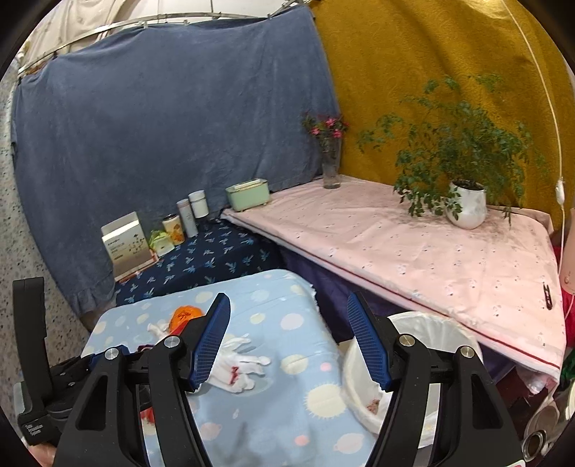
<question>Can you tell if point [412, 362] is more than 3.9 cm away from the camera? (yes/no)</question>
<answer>Yes.</answer>
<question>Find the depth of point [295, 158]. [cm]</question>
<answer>124.6</answer>
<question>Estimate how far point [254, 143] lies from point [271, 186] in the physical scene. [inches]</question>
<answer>10.7</answer>
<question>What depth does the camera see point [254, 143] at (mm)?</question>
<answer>1094</answer>
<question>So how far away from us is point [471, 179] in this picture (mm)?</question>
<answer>548</answer>
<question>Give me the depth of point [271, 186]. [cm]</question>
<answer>125.0</answer>
